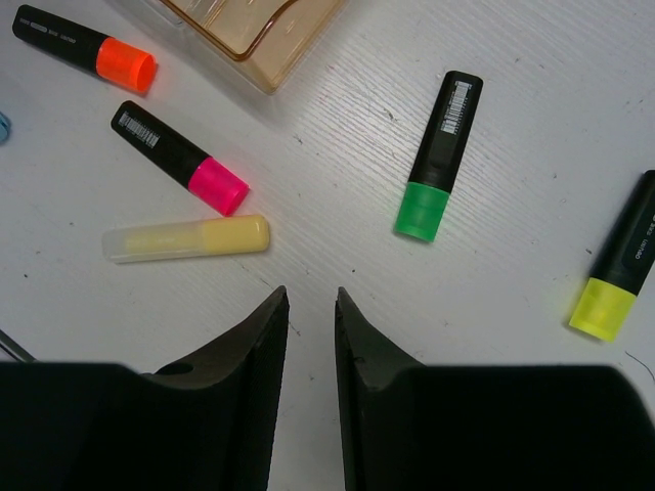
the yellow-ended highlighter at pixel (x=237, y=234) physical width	2 centimeters
